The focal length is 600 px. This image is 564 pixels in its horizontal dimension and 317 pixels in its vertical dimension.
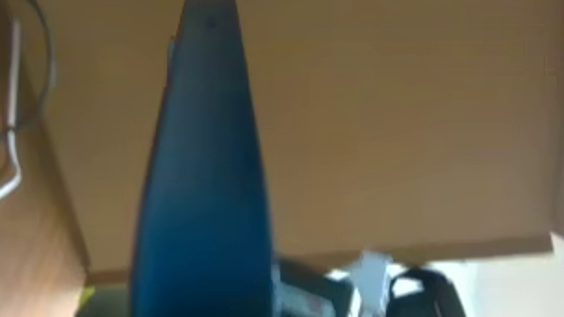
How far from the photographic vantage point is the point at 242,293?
6.4 cm

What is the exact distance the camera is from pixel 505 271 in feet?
10.219

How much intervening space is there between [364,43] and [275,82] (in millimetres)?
135

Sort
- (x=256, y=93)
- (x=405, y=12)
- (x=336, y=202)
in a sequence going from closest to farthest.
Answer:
1. (x=405, y=12)
2. (x=256, y=93)
3. (x=336, y=202)

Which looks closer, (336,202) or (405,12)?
(405,12)

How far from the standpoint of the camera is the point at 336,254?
3.381 ft

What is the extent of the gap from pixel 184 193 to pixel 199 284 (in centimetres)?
1.3

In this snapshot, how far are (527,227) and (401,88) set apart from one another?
1.094 feet

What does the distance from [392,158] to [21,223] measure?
1.812 feet

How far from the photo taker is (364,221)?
1008 millimetres

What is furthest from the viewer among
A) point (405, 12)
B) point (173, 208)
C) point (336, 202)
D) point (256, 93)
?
point (336, 202)

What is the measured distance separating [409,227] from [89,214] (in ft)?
1.751

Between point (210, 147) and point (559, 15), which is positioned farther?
point (559, 15)

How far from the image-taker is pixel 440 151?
0.946 m

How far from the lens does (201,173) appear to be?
0.077 metres

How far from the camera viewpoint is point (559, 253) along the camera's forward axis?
3074mm

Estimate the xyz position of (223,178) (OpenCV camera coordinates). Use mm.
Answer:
(-8, 3, 76)

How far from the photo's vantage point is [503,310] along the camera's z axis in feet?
10.556

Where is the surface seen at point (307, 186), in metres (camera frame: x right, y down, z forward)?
(0.037, 0.045, 0.971)

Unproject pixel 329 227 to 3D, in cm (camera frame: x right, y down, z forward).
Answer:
(7.6, 11.4, 101.0)

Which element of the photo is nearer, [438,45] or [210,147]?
[210,147]

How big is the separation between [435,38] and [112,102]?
475mm

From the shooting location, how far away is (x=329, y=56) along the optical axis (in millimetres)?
870
